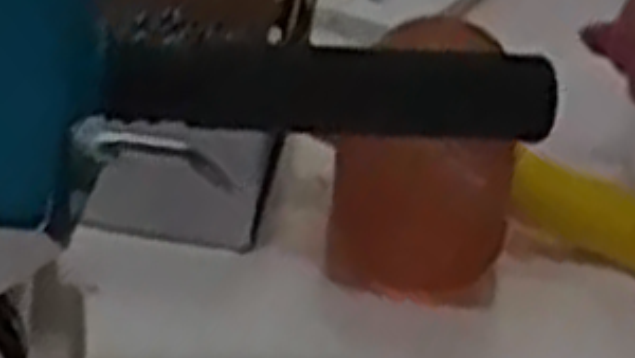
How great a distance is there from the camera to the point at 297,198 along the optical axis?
648mm

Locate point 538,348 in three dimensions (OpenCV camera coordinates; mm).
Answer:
(78, 60, 578)

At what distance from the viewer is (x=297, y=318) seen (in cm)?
57.9

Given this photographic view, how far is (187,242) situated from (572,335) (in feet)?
0.48

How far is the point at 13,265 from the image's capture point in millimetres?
421

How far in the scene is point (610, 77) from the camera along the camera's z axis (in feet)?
2.19

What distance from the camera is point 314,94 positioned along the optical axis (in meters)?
0.45

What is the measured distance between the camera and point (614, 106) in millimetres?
682

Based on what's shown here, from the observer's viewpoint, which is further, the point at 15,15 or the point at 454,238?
the point at 454,238

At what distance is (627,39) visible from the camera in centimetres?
65.6

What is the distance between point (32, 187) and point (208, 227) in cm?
20.6

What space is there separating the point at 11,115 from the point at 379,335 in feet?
0.71

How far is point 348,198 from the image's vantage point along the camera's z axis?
595mm

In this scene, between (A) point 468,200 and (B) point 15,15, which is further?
(A) point 468,200

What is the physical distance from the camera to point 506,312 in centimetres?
59.8

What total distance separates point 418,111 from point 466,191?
0.373ft

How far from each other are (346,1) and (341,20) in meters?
0.02

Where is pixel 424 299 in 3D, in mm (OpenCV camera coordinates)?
(40, 45, 609)

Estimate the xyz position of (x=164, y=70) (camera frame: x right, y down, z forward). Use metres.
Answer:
(-0.042, -0.030, 0.438)

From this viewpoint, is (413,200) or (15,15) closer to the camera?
(15,15)

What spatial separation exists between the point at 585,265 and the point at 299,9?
152 millimetres
